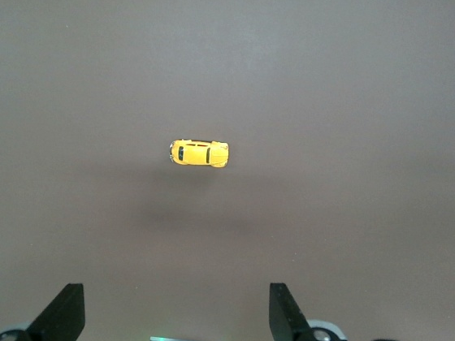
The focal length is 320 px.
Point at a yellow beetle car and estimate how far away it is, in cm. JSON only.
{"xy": [187, 153], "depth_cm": 57.3}
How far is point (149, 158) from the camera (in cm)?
61.2
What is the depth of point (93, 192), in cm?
63.2
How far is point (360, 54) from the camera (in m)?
0.55
